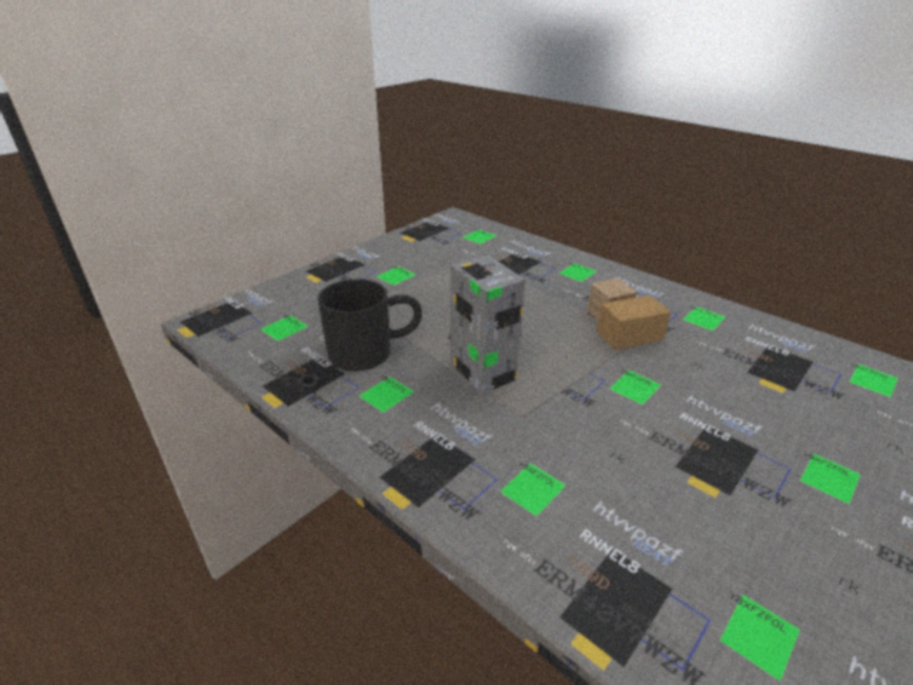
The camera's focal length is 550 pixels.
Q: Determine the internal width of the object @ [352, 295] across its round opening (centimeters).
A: 6.6
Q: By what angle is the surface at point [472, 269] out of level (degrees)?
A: 1
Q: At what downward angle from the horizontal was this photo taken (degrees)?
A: 35
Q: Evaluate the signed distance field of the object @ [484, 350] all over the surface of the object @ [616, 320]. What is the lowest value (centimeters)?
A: 12.8
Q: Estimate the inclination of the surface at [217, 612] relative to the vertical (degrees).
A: 90
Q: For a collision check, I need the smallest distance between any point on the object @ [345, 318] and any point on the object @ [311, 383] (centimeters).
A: 2.8
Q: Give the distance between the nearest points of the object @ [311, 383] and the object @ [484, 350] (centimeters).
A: 13.8
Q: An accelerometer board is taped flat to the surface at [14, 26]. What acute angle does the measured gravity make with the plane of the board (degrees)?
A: 0
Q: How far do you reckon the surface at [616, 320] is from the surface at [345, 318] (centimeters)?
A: 29.1
